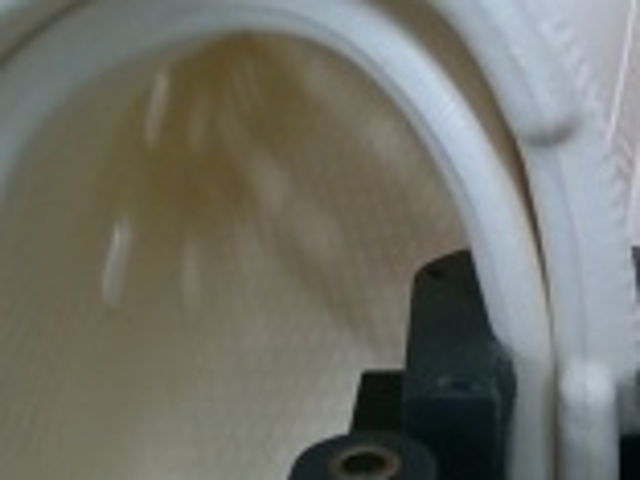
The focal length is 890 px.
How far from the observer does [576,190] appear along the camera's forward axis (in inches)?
3.18

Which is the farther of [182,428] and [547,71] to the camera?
[182,428]

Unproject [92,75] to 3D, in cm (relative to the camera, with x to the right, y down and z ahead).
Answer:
(-2.3, -1.7, 9.7)

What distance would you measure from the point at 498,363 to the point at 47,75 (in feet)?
0.178

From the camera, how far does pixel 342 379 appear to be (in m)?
0.176

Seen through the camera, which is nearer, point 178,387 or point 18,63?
point 18,63

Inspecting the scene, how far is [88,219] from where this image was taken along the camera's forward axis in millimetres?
137

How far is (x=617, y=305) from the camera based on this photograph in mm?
81

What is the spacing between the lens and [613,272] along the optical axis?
8.1 cm

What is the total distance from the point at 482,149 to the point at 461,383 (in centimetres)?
2.2

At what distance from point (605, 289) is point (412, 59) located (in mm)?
28

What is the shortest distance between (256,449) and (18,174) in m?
0.088

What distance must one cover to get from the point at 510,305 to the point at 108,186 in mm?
76

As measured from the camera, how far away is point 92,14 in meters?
0.093

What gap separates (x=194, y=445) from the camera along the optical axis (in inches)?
6.86

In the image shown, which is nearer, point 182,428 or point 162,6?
point 162,6

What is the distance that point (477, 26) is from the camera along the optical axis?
81 mm

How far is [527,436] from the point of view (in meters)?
0.082

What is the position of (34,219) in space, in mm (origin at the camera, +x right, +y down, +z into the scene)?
(-33, -2, 114)

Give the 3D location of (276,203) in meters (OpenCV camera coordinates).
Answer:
(-0.008, -0.007, 0.184)
